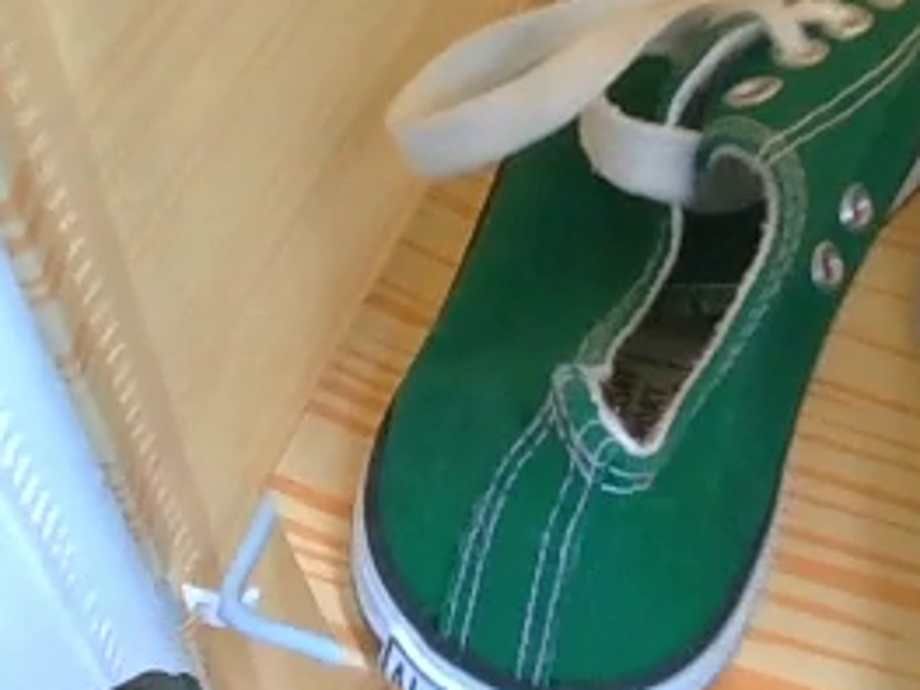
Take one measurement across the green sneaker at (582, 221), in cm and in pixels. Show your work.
True size ≈ 7.3 cm
Opposite edges: (403, 145), (828, 327)
Size in the image = sqrt((828 - 403)^2 + (327 - 145)^2) = 462 px
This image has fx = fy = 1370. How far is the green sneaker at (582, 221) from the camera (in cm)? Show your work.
Depth = focal length * true size / size in the image = 1370 * 7.3 / 462 = 21.6 cm
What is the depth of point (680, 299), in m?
0.205
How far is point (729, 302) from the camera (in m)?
0.197
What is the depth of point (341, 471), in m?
0.243
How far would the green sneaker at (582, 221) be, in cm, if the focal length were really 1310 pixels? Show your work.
Depth = focal length * true size / size in the image = 1310 * 7.3 / 462 = 20.7 cm
